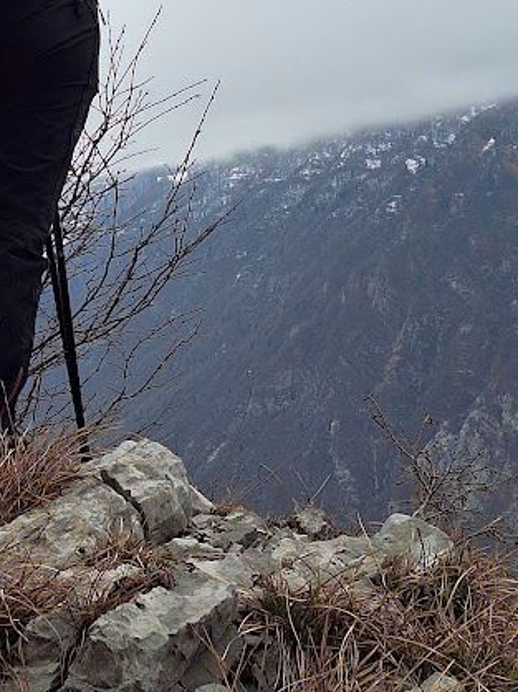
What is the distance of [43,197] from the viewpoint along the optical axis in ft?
11.9

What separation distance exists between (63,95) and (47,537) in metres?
1.61

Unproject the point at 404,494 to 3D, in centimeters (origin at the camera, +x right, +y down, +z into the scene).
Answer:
(82, 81, 563)

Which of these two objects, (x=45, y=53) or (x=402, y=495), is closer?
(x=45, y=53)

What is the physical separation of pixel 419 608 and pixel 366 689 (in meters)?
0.82

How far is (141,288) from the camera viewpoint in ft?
21.4

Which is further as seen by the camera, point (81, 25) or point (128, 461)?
point (128, 461)

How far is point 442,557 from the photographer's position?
365 centimetres

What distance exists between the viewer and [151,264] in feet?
21.5

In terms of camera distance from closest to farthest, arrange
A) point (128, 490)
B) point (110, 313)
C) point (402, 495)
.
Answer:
point (128, 490), point (402, 495), point (110, 313)

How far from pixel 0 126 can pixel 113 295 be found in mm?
3167

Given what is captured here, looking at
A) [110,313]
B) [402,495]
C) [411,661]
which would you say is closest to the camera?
[411,661]

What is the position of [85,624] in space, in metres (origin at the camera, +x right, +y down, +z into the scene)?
(-0.54, 0.84, 3.09)

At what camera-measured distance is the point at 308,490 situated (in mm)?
4727

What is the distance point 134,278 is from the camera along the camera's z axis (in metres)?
6.51

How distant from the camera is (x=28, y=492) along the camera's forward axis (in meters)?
3.71

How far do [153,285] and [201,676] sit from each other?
3.58m

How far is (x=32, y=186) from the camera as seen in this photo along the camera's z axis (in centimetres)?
356

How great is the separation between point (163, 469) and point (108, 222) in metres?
2.74

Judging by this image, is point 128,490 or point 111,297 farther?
point 111,297

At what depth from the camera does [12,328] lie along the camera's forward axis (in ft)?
12.0

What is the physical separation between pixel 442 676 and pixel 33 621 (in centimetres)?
124

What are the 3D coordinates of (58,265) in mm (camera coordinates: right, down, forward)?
(-877, -354, 4130)
